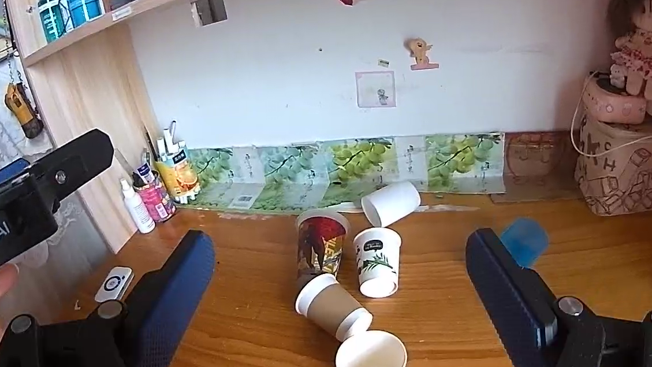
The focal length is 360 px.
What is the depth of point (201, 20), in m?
0.67
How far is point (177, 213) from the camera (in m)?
0.76
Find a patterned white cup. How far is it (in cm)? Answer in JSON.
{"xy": [371, 366], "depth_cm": 34.2}
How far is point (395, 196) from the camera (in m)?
0.60
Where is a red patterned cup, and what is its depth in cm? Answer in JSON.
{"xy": [318, 243], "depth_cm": 50.9}
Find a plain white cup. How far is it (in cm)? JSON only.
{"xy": [391, 203], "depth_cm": 59.6}
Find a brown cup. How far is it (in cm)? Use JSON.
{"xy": [332, 306], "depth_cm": 41.2}
